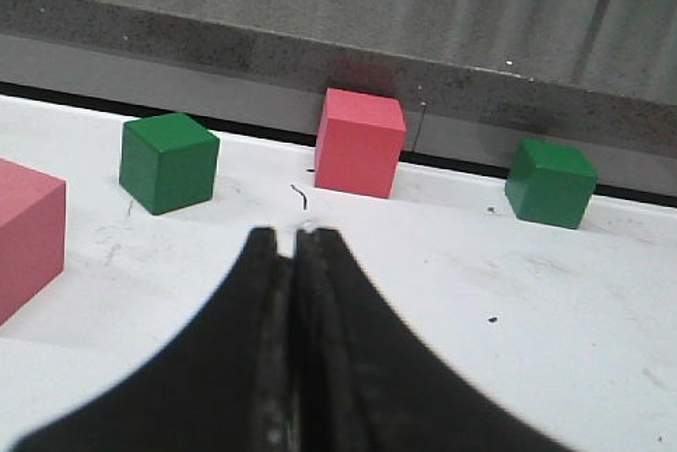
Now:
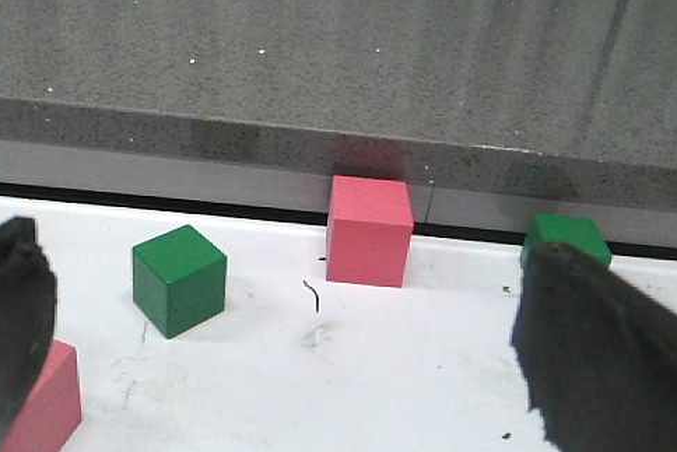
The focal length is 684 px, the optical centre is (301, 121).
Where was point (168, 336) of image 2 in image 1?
[154, 213]
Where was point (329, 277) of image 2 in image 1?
[317, 184]
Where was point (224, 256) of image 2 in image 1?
[216, 139]
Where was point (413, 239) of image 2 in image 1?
[400, 163]
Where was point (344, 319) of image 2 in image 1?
[331, 217]
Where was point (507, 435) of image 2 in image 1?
[493, 319]
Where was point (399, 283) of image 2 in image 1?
[386, 194]
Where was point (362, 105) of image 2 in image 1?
[359, 29]
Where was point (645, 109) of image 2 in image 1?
[630, 63]
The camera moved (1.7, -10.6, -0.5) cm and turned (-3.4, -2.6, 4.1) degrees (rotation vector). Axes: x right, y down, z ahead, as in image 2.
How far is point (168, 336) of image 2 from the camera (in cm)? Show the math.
In image 1: (154, 213)
Lens distortion: small
With the camera's turn undone = (154, 213) rotated by (3.4, 2.6, -4.1) degrees = (192, 180)
Disparity in y = 180 − 336 = -156 px
Pixels from centre = 180 − 121 = 59 px
Depth = (focal length × move down − pixels from centre × move ahead) ÷ disparity = (684 × (-10.6) − 59 × (-0.5)) ÷ (-156) = (-7250.4 − (-29.5)) ÷ (-156) = -7220.9 ÷ (-156) = 46.3 cm
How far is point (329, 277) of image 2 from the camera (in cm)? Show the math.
In image 1: (317, 184)
Lens distortion: small
With the camera's turn undone = (317, 184) rotated by (3.4, 2.6, -4.1) degrees = (351, 141)
Disparity in y = 141 − 277 = -136 px
Pixels from centre = 141 − 121 = 20 px
Depth = (focal length × move down − pixels from centre × move ahead) ÷ disparity = (684 × (-10.6) − 20 × (-0.5)) ÷ (-136) = (-7250.4 − (-10)) ÷ (-136) = -7240.4 ÷ (-136) = 53.2 cm
